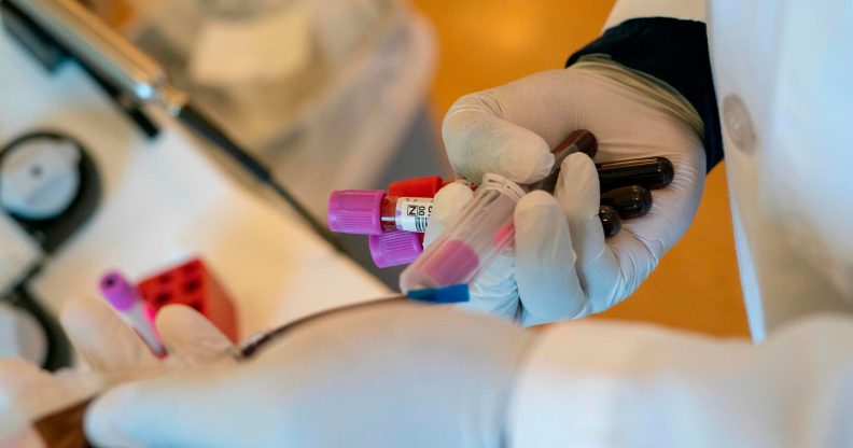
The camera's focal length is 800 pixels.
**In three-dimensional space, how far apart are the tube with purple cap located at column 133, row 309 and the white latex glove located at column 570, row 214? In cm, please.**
21.7 cm

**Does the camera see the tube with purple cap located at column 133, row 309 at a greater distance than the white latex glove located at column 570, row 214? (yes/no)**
Yes

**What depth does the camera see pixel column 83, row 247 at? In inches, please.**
18.6 in

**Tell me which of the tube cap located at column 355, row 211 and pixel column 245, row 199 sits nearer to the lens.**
The tube cap located at column 355, row 211

